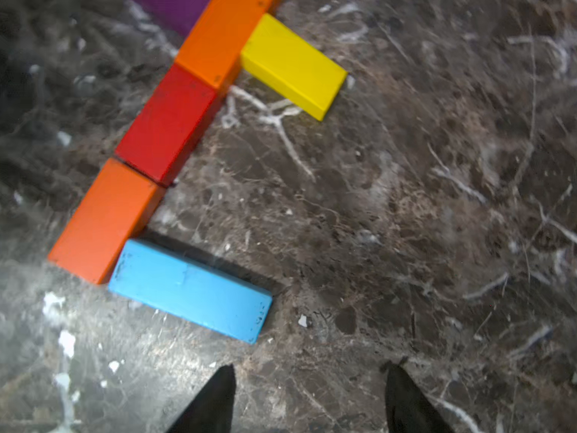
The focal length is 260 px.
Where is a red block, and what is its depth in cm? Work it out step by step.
Pixel: (163, 136)
Opposite edges: (140, 172), (199, 79)
Apparent size = √((199 - 140)² + (172 - 79)²) = 110 px
Physical size ≈ 6.1 cm
Distance = focal length · physical size / apparent size = 260 · 6.1 / 110 = 14.4 cm
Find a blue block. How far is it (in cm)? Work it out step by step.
Pixel: (157, 278)
Opposite edges: (117, 262), (264, 320)
Apparent size = √((264 - 117)² + (320 - 262)²) = 158 px
Physical size ≈ 8.8 cm
Distance = focal length · physical size / apparent size = 260 · 8.8 / 158 = 14.5 cm
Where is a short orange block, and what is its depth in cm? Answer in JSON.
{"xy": [112, 215], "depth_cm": 14.2}
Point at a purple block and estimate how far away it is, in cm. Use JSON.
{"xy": [178, 21], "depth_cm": 16.0}
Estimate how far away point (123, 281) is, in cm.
14.2
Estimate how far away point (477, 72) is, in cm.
19.5
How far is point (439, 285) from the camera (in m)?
0.185
